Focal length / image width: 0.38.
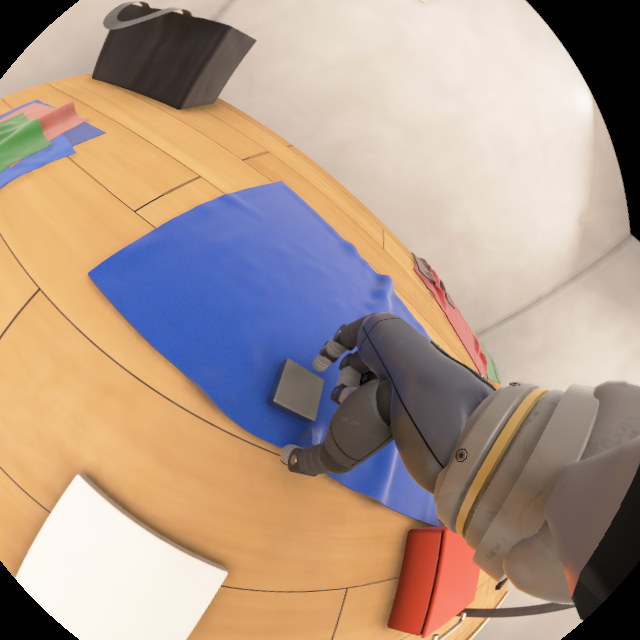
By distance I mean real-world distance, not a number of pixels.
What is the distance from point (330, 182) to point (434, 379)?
2.136 feet

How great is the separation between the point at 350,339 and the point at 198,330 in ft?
0.411

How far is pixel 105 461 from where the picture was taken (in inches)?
3.70

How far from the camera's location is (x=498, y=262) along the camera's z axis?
1352mm

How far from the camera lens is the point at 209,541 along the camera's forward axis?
10.8cm

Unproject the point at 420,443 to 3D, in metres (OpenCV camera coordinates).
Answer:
(0.032, 0.039, 0.065)

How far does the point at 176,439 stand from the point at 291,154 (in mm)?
652

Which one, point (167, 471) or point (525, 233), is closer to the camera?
point (167, 471)

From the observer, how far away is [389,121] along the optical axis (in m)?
0.950

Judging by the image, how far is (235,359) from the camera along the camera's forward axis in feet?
0.642

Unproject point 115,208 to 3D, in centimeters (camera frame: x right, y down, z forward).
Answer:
(-21.5, -11.7, 17.0)

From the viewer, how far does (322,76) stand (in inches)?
32.22

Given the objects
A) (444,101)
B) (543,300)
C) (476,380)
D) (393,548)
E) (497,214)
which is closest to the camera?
(476,380)

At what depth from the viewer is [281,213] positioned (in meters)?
0.349

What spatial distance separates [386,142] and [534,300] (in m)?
1.687

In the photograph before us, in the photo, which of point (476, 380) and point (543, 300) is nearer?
point (476, 380)

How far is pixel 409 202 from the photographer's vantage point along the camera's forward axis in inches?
49.82

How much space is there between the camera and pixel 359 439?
9.3cm

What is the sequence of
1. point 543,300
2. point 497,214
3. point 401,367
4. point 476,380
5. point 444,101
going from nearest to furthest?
point 476,380
point 401,367
point 444,101
point 497,214
point 543,300

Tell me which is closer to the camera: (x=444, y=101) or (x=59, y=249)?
(x=59, y=249)

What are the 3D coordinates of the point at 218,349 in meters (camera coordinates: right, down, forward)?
(-0.086, 0.025, 0.191)

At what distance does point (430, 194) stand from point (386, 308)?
1.197 m

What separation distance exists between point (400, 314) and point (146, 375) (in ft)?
1.386
